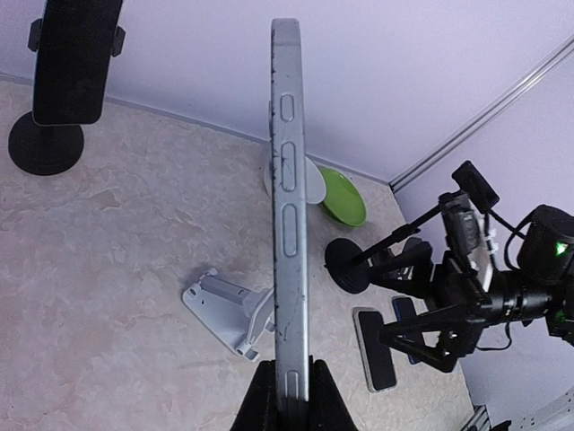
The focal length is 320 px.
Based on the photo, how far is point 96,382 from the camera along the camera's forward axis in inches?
9.79

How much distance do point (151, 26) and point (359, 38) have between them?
35.3cm

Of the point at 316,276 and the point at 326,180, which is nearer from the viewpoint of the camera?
the point at 316,276

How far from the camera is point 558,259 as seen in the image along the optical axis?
0.743 feet

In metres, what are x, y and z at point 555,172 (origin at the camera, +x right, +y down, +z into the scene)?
(0.694, -0.112, 0.611)

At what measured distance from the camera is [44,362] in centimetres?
22.4

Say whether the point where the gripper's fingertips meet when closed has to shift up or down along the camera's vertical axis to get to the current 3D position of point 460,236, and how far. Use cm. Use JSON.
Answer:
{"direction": "up", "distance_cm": 3.3}

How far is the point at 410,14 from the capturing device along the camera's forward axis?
46.9 cm

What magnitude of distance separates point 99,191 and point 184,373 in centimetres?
25.0

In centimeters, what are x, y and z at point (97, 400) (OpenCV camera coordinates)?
(-19.0, 18.4, 23.8)

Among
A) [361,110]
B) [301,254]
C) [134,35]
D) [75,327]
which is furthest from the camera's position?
[361,110]

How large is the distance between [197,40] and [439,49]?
48.3 centimetres

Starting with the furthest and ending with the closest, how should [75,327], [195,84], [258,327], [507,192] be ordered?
[507,192] > [195,84] > [258,327] > [75,327]

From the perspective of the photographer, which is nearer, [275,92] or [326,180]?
[275,92]

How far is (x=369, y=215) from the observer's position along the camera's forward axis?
2.507 feet

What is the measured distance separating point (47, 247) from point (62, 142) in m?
0.15

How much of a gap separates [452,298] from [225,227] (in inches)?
12.84

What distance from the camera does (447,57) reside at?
57.1cm

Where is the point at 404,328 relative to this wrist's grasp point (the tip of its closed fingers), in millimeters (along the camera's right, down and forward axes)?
(96, 42, 146)

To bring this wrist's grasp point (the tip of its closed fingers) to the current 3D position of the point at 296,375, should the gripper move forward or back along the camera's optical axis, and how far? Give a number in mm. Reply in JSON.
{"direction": "back", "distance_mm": 28}

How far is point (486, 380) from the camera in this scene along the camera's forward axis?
0.68 metres

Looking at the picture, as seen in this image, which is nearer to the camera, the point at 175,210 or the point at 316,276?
the point at 175,210

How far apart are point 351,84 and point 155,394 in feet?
2.01

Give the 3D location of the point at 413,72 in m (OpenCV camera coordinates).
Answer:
(0.267, -0.307, 0.595)

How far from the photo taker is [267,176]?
593mm

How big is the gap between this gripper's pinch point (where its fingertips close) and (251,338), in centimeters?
28.2

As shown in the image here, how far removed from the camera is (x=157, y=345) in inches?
12.34
